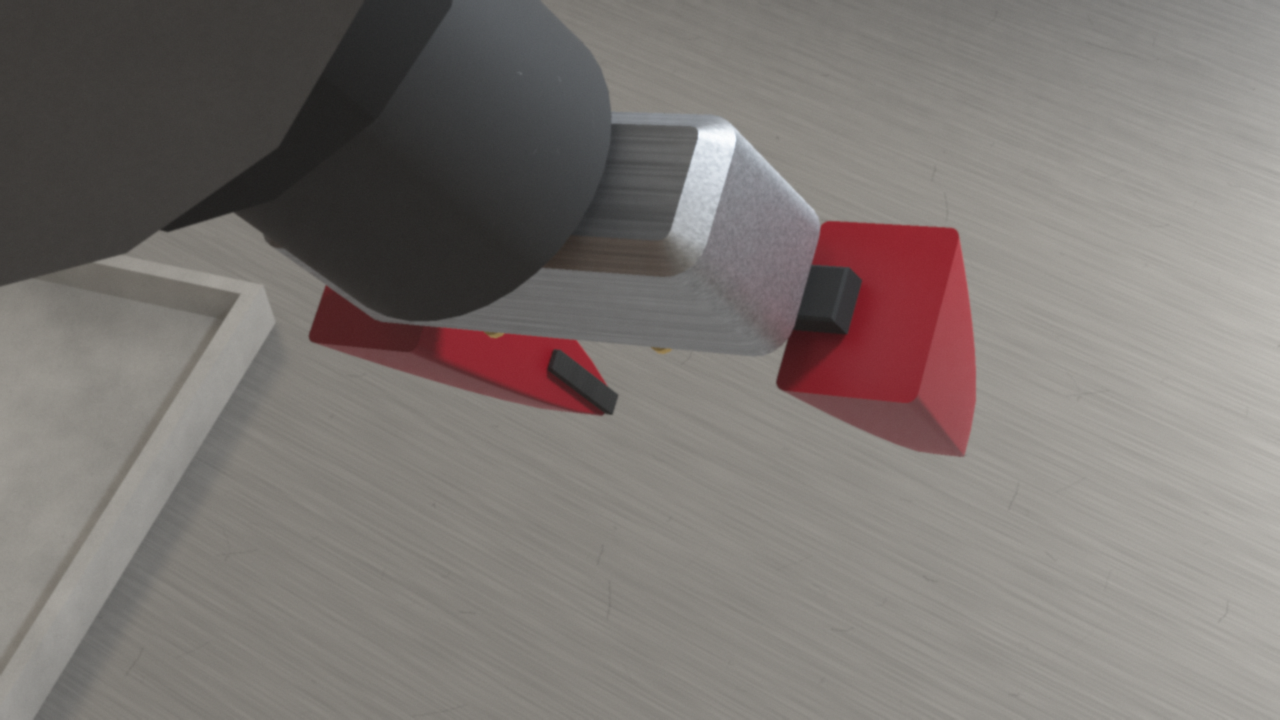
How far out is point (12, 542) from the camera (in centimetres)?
84.2

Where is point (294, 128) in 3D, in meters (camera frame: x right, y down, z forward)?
(-0.043, -0.029, 0.297)

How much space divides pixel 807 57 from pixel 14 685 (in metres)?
0.402

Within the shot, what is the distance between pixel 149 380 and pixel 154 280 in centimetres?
4.0

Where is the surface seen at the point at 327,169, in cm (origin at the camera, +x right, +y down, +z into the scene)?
(-4.2, -2.6, 32.1)

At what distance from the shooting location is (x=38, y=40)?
0.247 m

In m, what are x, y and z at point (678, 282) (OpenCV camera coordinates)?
(0.006, -0.011, 0.352)

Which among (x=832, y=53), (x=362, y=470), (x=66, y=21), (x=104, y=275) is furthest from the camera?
(x=832, y=53)

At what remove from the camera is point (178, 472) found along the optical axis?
0.854 meters

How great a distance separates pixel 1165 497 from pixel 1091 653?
2.70 inches

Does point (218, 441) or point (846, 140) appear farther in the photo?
point (846, 140)

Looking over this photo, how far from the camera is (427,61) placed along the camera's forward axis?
31.9 cm

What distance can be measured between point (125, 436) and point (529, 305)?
516mm

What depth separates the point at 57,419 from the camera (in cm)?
87.8

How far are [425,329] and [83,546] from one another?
16.67 inches

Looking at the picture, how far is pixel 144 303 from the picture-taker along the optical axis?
913 mm

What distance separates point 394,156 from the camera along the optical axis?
324 mm

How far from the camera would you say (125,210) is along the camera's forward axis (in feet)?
0.874

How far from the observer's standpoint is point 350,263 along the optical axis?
0.344 metres

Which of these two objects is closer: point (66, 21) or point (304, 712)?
point (66, 21)

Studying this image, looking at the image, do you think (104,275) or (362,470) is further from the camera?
(104,275)

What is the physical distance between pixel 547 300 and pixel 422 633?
1.438 feet

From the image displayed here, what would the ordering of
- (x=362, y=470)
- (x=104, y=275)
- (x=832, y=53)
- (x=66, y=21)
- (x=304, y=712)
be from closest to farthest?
(x=66, y=21) → (x=304, y=712) → (x=362, y=470) → (x=104, y=275) → (x=832, y=53)
